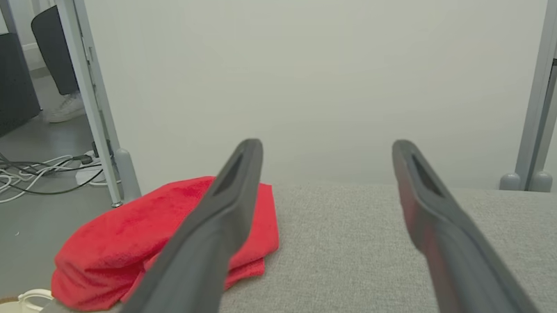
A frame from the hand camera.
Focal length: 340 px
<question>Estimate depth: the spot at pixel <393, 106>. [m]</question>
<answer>0.68 m</answer>
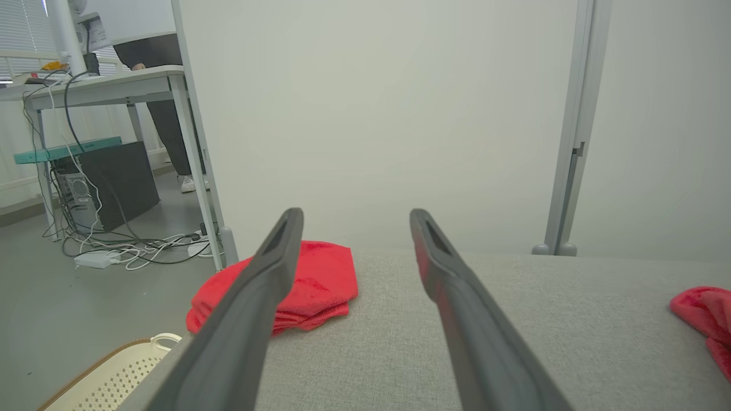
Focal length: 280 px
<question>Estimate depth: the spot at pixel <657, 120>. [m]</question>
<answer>0.59 m</answer>
